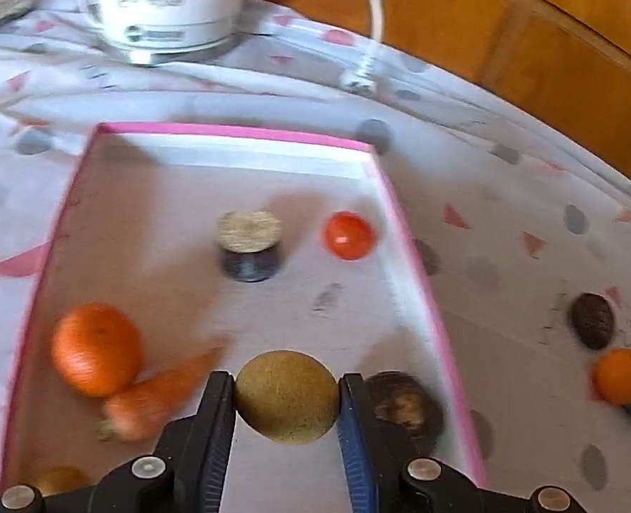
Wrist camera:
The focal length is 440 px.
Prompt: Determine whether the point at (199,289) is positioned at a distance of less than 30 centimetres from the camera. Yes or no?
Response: Yes.

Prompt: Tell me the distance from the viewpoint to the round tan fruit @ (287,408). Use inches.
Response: 4.1 inches.

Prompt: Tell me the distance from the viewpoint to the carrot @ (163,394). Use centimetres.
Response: 16.2 centimetres.

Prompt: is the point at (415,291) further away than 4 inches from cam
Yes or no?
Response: Yes.

